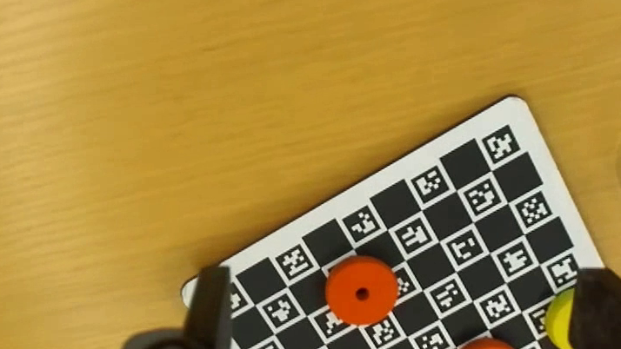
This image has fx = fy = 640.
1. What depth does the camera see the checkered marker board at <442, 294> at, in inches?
~13.4 inches
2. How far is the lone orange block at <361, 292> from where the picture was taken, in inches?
~13.2 inches
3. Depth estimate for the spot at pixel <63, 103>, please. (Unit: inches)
~12.6 inches
